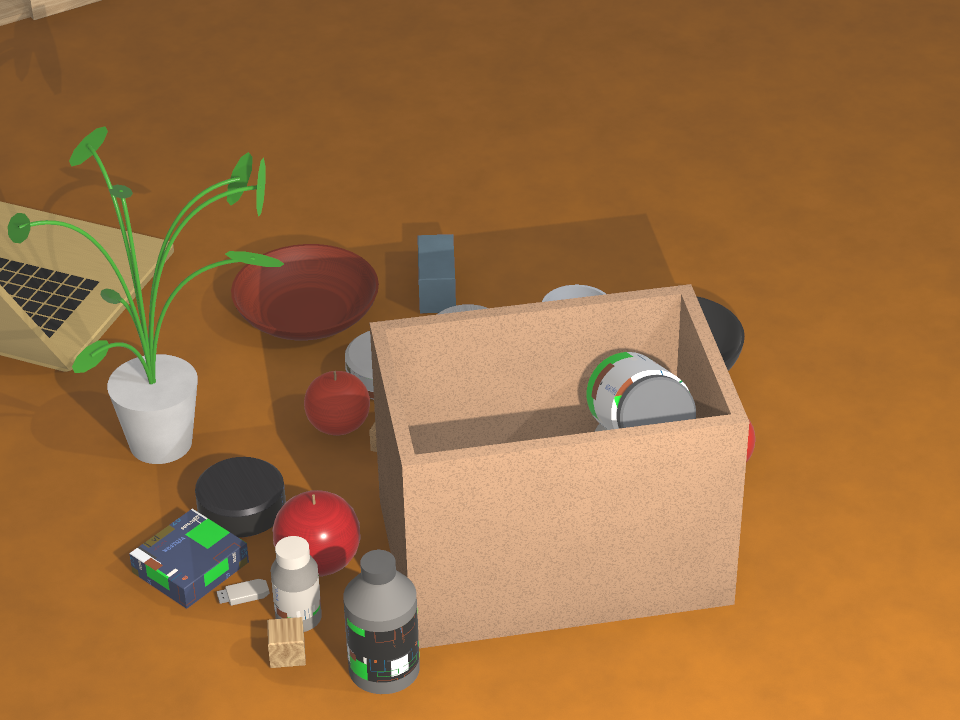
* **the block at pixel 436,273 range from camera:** 234 cm
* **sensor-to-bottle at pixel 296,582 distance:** 196 cm
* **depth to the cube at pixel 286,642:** 194 cm
